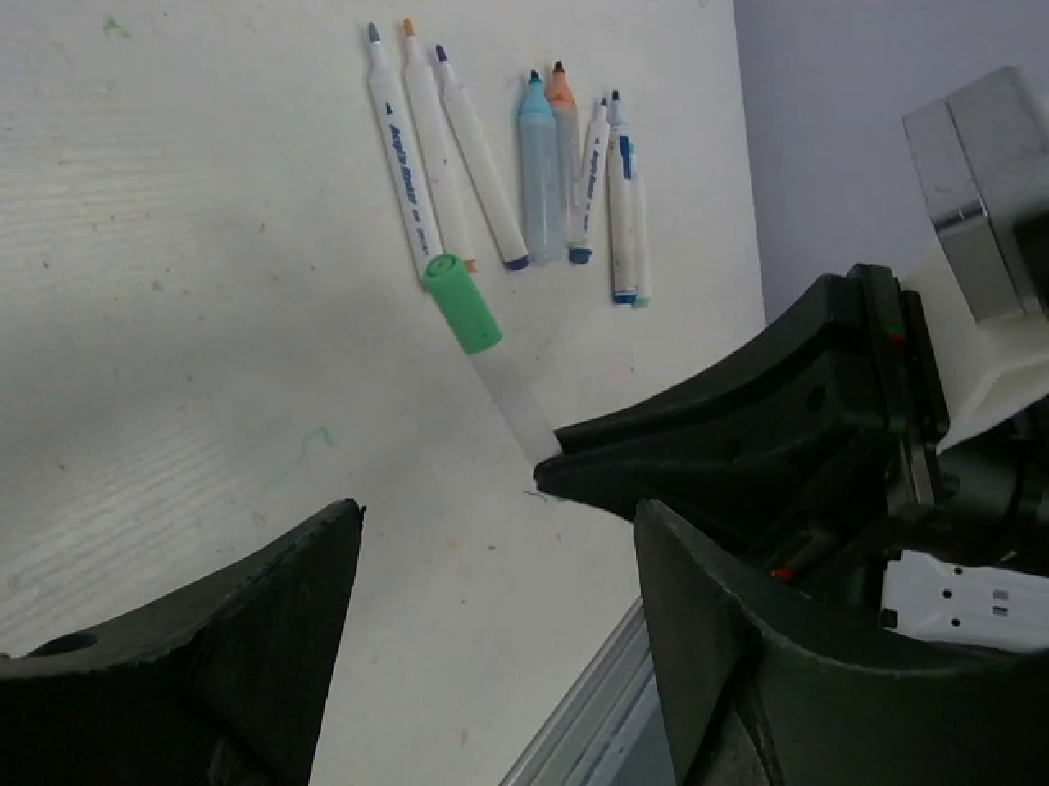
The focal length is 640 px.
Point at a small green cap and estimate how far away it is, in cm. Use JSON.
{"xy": [449, 282], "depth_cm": 17.7}
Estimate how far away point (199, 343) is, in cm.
21.3
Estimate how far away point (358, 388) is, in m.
0.266
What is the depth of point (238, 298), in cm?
22.3
